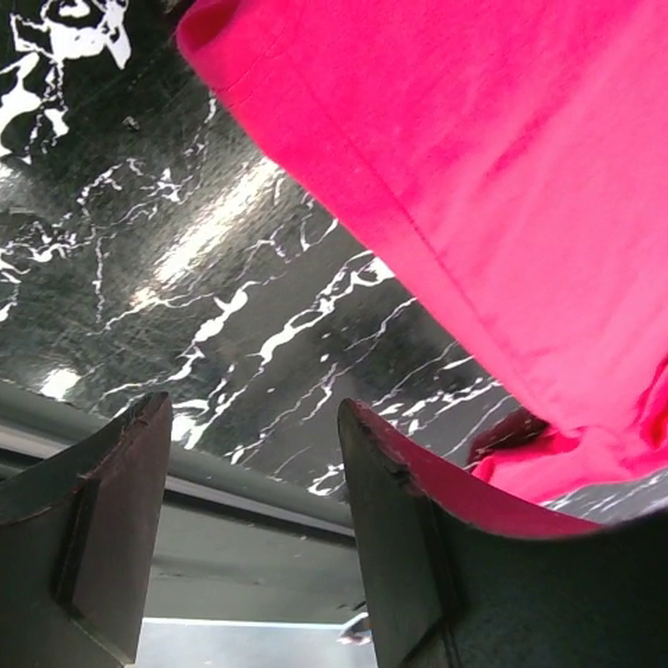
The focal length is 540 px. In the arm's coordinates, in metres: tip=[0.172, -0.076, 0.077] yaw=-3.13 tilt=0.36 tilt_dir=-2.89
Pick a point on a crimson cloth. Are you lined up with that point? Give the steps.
Crimson cloth: pixel (508, 146)
Where the gripper would land: (189, 261)
Error right in the image ≈ 0.123 m
Error up in the image ≈ 0.029 m
Image right, in the arm's axes = (cos(yaw), sin(yaw)) = (cos(-3.13), sin(-3.13)) = (-1.000, -0.012)
Image up, in the arm's axes = (-sin(yaw), cos(yaw)) = (0.012, -1.000)
Move = error right · image right + error up · image up = 0.123 · (-1.000, -0.012) + 0.029 · (0.012, -1.000) = (-0.123, -0.030) m
Goal = tip + move = (0.172, -0.076) + (-0.123, -0.030) = (0.049, -0.106) m
Length of the move = √((-0.123)² + (-0.030)²) = 0.127 m
Lined up (within 0.02 m)? 0.127 ≥ 0.02, so no
